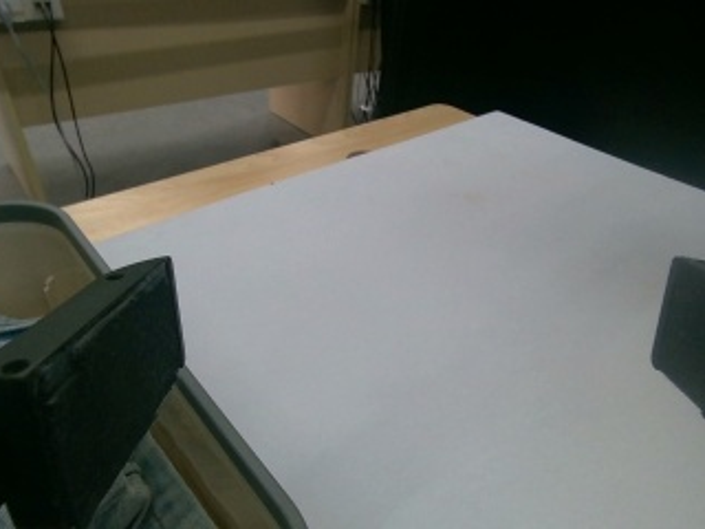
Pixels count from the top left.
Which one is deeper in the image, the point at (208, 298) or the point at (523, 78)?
point at (523, 78)
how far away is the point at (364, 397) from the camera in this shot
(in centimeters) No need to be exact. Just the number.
29
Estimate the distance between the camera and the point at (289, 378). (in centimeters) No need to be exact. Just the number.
29
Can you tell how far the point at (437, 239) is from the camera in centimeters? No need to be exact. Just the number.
43
